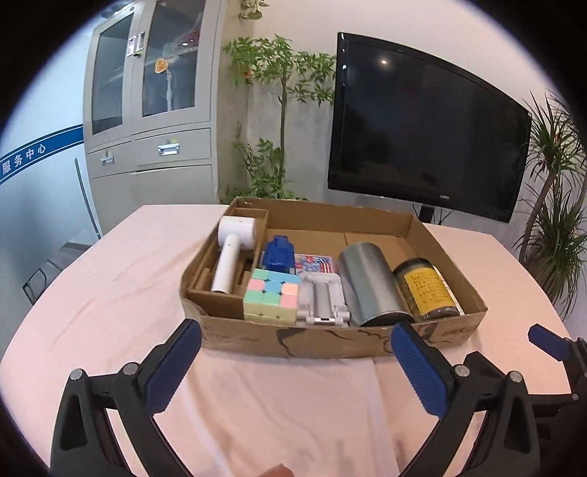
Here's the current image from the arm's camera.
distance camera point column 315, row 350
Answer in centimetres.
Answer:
25.7 cm.
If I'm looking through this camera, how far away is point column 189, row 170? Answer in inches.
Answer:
30.7 in.
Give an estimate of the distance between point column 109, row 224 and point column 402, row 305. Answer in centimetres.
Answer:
128.2 cm.
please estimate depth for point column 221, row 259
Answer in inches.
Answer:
12.0 in.
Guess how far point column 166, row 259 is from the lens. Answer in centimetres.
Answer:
41.0 cm.
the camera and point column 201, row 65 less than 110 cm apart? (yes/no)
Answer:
Yes.
